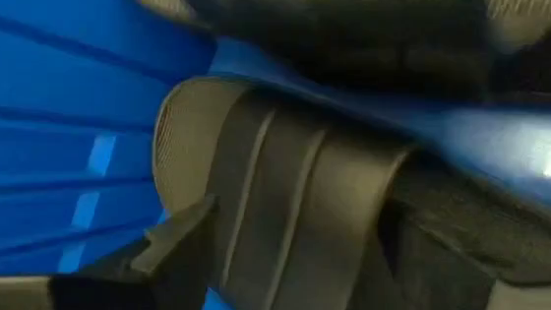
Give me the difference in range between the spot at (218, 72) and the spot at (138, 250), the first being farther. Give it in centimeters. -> Looks like 11.7 cm.
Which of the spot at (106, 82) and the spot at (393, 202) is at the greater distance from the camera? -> The spot at (106, 82) is more distant.
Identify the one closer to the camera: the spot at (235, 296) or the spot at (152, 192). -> The spot at (235, 296) sits closer.
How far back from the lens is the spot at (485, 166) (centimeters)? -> Somewhere near 12.3 cm.
